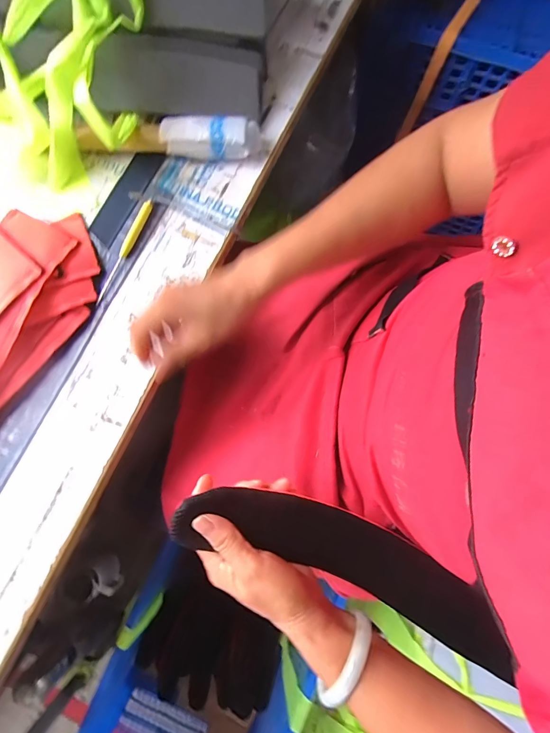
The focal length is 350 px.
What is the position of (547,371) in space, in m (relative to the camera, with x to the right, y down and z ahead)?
(0.141, 0.003, 0.181)

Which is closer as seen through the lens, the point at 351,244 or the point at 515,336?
the point at 515,336

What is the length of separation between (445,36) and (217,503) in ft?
2.822

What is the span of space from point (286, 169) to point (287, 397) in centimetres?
53.9

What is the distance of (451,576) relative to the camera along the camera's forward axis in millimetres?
320

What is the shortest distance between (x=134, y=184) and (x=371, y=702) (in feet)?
1.881

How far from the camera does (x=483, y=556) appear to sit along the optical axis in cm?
21.5

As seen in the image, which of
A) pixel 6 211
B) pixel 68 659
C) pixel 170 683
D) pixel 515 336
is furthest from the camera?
pixel 170 683

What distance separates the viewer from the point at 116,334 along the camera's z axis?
0.411m

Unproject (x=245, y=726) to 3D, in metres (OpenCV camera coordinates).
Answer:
(-0.077, 0.951, 0.926)

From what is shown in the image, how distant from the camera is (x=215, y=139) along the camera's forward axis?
42.3 cm

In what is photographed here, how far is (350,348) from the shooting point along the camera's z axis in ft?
1.287

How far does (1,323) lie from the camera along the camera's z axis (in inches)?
14.50

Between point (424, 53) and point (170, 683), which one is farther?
point (170, 683)

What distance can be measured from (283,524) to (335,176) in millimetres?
711

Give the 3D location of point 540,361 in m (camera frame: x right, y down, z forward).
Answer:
(0.139, -0.003, 0.184)

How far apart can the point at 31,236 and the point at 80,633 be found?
2.961 feet

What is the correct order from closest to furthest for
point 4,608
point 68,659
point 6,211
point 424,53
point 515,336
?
1. point 515,336
2. point 4,608
3. point 6,211
4. point 424,53
5. point 68,659

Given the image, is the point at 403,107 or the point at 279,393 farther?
the point at 403,107

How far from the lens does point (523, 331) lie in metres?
0.192

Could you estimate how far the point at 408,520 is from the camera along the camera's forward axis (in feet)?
1.038

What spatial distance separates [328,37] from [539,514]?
612 millimetres

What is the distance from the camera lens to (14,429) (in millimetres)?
385
